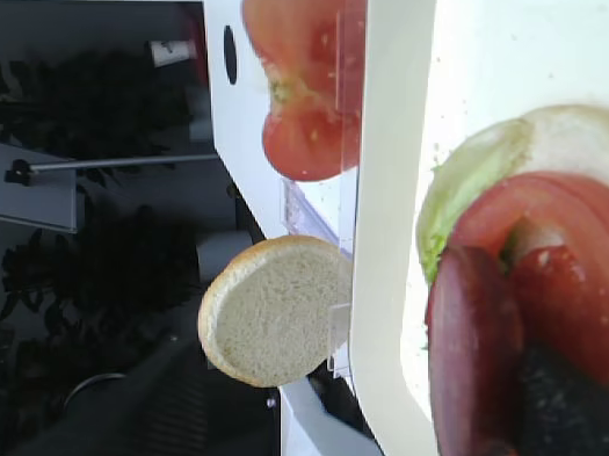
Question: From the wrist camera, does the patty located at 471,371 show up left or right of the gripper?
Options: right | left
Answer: right

